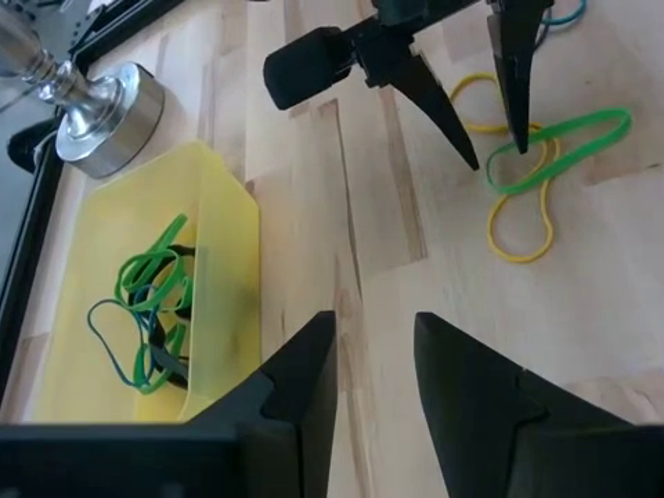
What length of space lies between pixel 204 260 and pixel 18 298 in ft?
1.004

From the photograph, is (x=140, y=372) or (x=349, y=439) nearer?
(x=349, y=439)

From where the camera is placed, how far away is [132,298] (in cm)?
33.5

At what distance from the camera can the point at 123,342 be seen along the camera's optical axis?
34.3 cm

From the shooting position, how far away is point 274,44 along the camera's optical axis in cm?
41.5

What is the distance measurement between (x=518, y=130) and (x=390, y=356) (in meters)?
0.136

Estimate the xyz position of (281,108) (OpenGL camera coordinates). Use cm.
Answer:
(-2.6, 7.3, -23.2)

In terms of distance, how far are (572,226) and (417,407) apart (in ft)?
0.393

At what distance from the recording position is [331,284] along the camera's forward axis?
0.915 feet

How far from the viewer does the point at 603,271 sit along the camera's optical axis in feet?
0.680

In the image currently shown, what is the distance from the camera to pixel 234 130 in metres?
0.393

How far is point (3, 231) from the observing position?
98.43 inches

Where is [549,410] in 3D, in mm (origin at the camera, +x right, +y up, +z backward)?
(30, -22, -60)

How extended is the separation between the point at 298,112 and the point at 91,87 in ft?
0.788

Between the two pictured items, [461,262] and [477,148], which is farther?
[477,148]

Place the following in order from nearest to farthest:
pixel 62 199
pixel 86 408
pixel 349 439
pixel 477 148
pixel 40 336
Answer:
pixel 349 439, pixel 477 148, pixel 86 408, pixel 40 336, pixel 62 199

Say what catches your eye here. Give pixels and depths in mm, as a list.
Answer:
- bin (166, 277): 328 mm

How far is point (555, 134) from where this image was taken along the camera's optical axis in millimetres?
246
